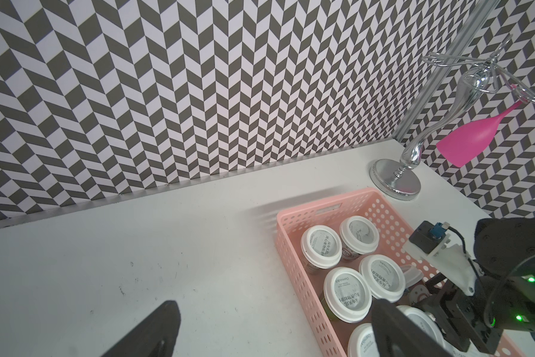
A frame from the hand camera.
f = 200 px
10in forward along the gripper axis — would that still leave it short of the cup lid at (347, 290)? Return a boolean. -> false
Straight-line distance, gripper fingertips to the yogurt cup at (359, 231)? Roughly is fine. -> 13in
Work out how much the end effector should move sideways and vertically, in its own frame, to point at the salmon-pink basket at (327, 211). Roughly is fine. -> right by 5in / down by 6in
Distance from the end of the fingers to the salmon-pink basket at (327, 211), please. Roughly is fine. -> 14in
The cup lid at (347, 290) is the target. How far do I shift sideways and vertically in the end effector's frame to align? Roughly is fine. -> right by 5in / down by 7in
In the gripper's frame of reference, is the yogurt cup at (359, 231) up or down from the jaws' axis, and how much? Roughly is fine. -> down by 6in
